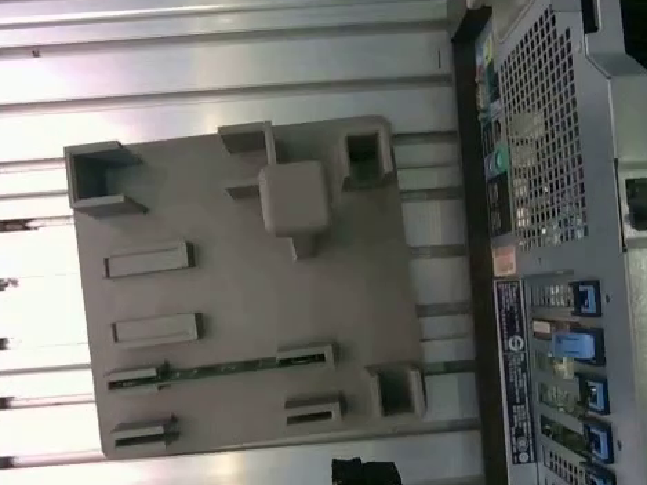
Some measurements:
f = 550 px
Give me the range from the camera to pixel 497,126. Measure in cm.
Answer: 34
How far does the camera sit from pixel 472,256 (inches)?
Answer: 14
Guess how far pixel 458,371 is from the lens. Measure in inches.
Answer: 14
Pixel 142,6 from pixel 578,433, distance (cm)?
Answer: 38
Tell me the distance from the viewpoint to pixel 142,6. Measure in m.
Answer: 0.39
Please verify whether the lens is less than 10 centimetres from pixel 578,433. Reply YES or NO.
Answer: NO.
